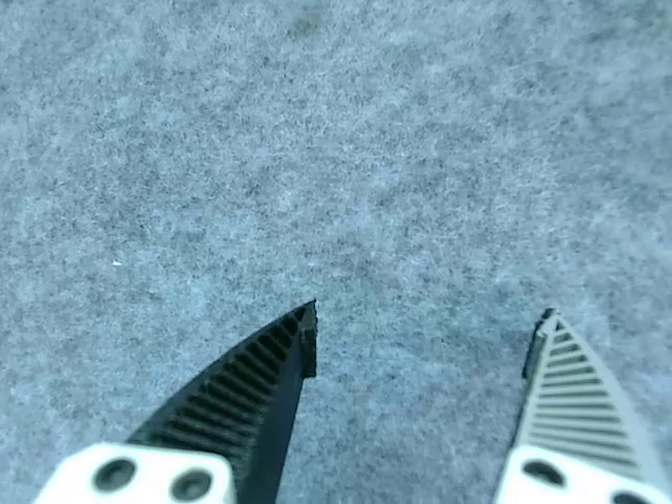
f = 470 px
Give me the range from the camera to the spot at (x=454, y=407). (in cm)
15 centimetres.
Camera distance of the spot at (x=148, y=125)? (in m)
0.20 metres.
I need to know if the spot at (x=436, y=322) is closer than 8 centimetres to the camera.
No.
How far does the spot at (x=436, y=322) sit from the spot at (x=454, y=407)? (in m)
0.03 metres.
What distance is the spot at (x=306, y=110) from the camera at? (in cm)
18 centimetres.
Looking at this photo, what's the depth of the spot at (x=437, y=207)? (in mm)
162 millimetres.
